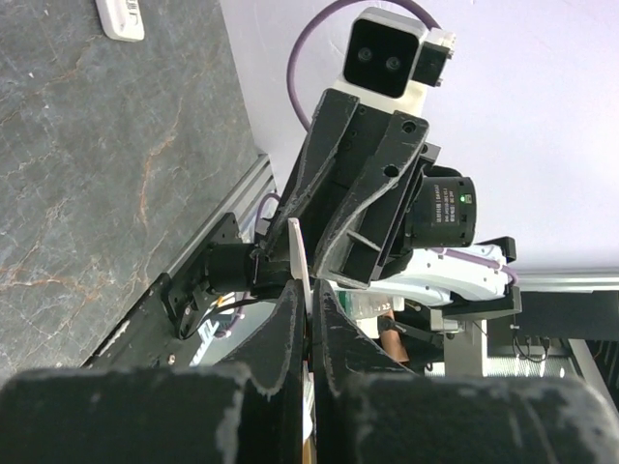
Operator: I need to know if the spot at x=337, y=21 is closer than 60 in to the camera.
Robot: yes
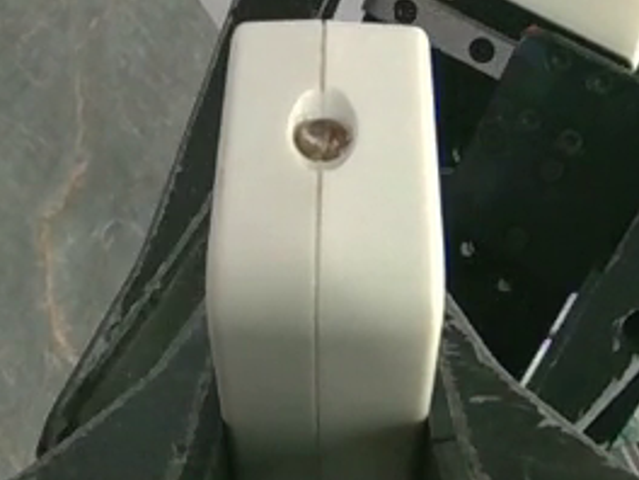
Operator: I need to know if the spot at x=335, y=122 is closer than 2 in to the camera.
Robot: no
